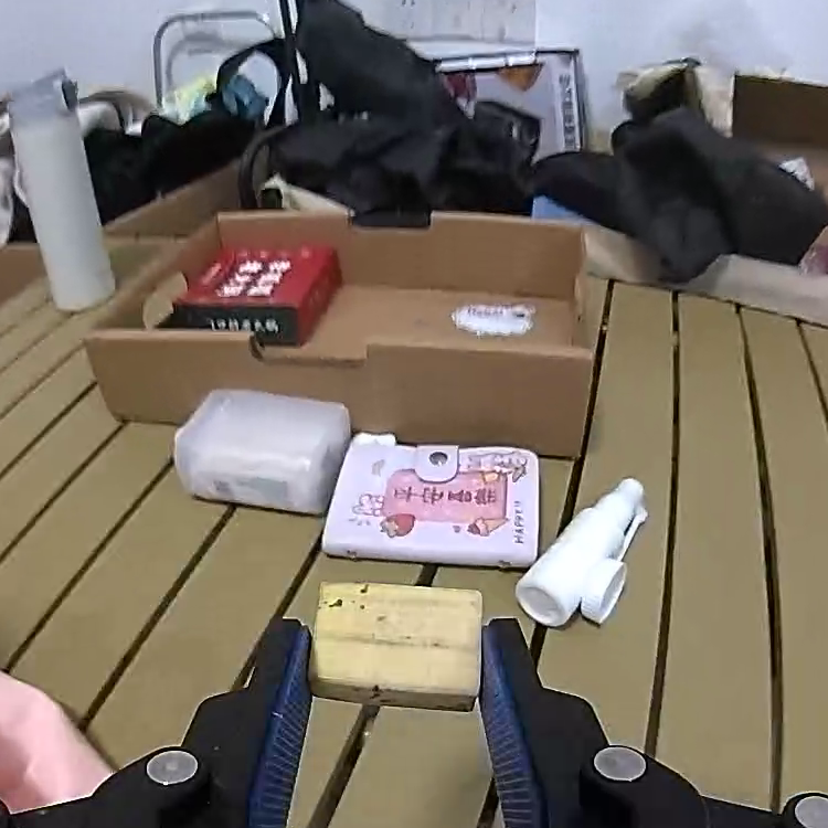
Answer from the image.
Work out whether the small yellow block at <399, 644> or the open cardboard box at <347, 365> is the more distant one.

The open cardboard box

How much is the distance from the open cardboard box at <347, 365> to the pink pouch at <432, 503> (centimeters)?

9 cm

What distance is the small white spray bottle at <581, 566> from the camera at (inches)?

12 in

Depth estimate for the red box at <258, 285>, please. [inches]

20 in

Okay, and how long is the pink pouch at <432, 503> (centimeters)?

11 cm

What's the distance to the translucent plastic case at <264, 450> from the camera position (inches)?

14 in

